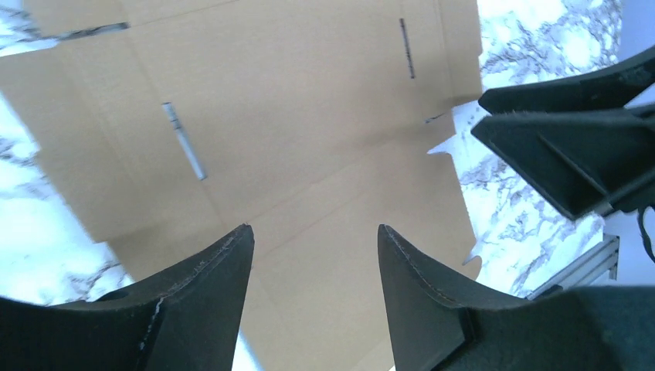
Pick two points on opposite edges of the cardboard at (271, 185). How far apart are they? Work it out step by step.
Real size: about 33.0 cm
Opposite edges: (55, 185), (459, 185)
Apparent size = 459 - 55 = 404 px
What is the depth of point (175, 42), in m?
0.192
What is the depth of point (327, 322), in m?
0.283
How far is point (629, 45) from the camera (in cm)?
53.1
